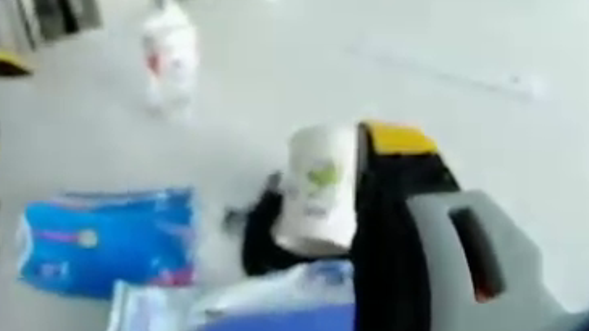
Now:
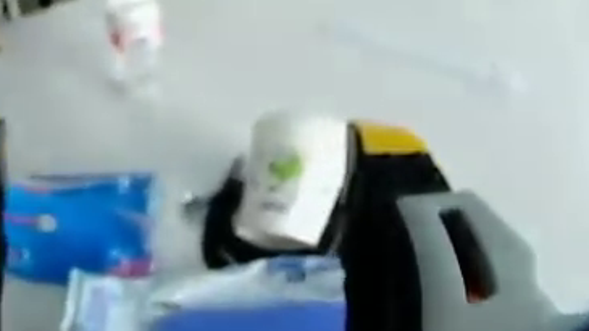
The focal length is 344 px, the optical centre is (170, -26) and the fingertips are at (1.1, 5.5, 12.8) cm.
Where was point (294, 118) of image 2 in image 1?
[329, 131]
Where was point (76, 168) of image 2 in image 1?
[115, 187]
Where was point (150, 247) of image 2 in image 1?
[192, 258]
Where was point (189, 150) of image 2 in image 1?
[228, 168]
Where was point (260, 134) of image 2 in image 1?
[297, 149]
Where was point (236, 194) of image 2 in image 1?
[275, 206]
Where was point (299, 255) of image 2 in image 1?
[337, 259]
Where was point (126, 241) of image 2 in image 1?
[168, 253]
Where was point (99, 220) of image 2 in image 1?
[140, 234]
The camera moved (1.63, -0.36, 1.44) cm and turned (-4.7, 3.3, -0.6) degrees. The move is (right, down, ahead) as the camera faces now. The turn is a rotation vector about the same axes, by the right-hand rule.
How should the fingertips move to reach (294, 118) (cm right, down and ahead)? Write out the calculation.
Same point in image 1: (329, 131)
Lens distortion: too large to triangulate
Depth ≈ 20.1 cm
Right of the camera ≈ 8.2 cm
Down from the camera ≈ 9.5 cm
From the fingertips = (right, down, depth) - fingertips = (8.2, 9.5, 20.1) - (1.1, 5.5, 12.8) = (7.1, 4.0, 7.3) cm
Between the fingers? no
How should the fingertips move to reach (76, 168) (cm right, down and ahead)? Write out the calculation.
Same point in image 1: (115, 187)
Lens distortion: too large to triangulate
Depth ≈ 27.0 cm
Right of the camera ≈ -8.6 cm
Down from the camera ≈ 17.8 cm
From the fingertips = (right, down, depth) - fingertips = (-8.6, 17.8, 27.0) - (1.1, 5.5, 12.8) = (-9.7, 12.3, 14.2) cm
Between the fingers? no
